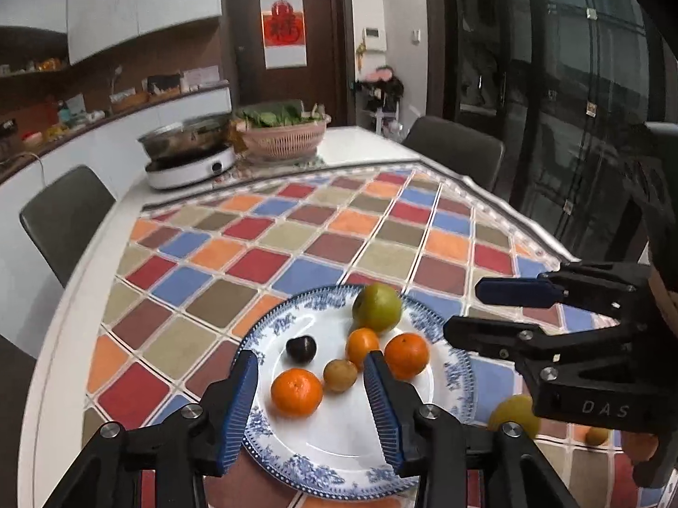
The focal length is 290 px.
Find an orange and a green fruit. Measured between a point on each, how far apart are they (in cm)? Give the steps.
Orange: at (296, 392), depth ≈ 20.4 cm
Green fruit: at (377, 307), depth ≈ 25.1 cm
Gap in the image plane ≈ 9.2 cm
Depth gap = 25.1 − 20.4 = 4.7 cm
Distance = √(gap in the image plane² + depth gap²) = √(9.2² + 4.7²) = 10.3 cm
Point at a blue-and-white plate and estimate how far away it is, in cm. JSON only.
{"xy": [328, 455], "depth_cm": 18.9}
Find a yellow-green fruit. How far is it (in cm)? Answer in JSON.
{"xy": [515, 409], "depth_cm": 16.1}
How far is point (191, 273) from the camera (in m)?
0.374
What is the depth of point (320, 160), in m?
0.705
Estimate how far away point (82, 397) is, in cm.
22.5
